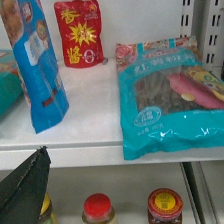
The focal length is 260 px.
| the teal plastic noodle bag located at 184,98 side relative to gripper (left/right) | right |
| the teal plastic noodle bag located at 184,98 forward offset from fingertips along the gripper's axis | 26 centimetres |
